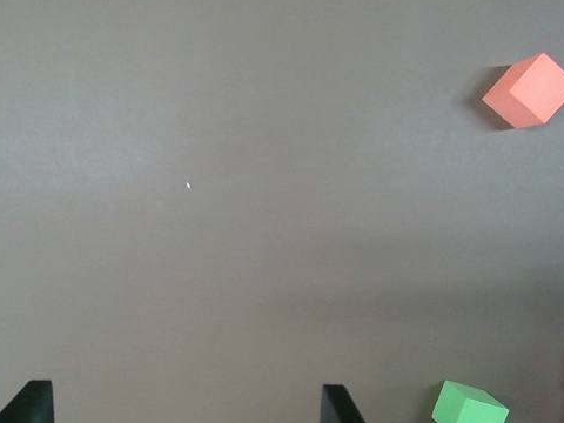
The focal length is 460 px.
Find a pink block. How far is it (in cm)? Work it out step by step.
Pixel: (535, 86)
Edge pixels: (507, 70), (554, 113)
Span in the image = sqrt((554 - 507)^2 + (113 - 70)^2) = 64 px
Actual span: about 8.2 cm
Depth = focal length * actual span / span in the image = 460 * 8.2 / 64 = 58.9 cm
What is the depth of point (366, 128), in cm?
62.5
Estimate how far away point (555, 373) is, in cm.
65.4
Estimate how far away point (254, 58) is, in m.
0.617
